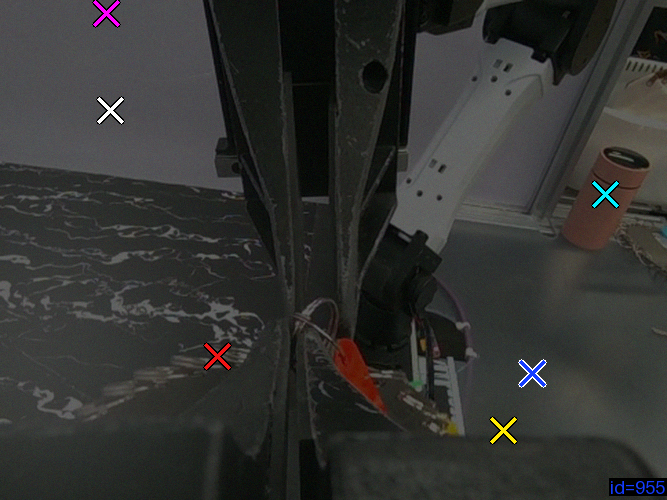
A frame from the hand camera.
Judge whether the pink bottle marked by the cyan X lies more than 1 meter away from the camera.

no

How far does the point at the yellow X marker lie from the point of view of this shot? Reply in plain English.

0.526 meters, roughly.

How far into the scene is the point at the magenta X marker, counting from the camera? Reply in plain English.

I'd estimate 0.692 meters.

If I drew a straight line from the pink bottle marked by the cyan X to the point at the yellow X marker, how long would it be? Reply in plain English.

Somewhere around 0.380 meters.

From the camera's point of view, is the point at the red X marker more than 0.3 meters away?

yes

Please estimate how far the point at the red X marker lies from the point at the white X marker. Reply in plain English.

Close to 0.438 meters.

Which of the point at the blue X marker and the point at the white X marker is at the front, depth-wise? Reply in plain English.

Pretty sure it's the point at the blue X marker.

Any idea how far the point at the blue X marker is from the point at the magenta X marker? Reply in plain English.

About 0.685 meters, straight-line.

